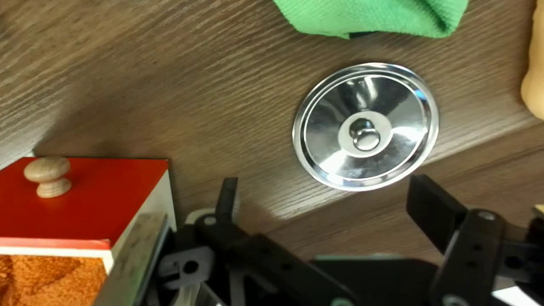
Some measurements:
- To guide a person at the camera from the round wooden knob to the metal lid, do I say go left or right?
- Right
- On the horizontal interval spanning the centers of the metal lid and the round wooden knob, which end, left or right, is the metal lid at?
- Right
